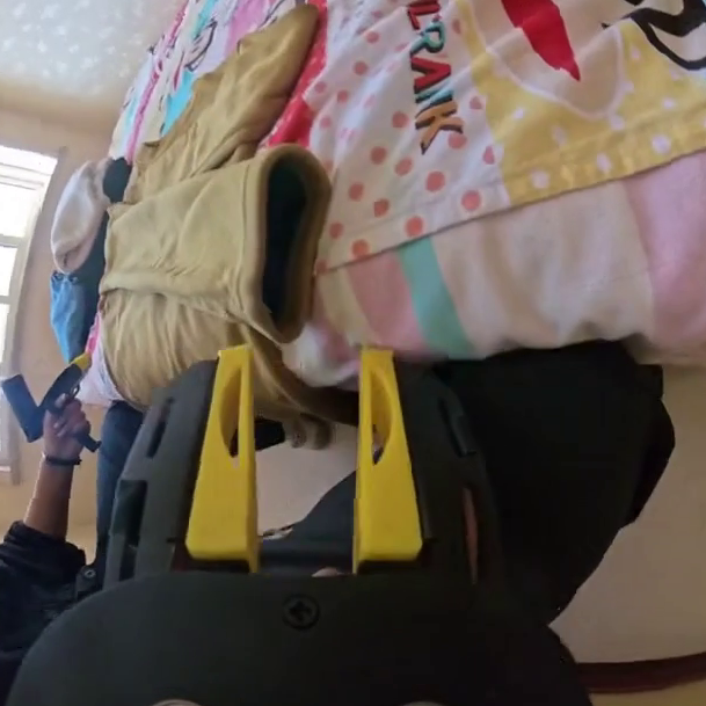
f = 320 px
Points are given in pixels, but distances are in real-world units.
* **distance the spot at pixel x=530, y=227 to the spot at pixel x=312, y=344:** 143 mm.
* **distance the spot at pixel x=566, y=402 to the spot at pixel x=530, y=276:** 61 mm.
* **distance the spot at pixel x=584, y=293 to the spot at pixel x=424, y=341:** 80 mm.
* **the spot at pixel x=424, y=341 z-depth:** 167 mm.
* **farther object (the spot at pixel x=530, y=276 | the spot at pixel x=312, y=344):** The spot at pixel x=312, y=344.
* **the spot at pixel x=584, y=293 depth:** 120 mm.
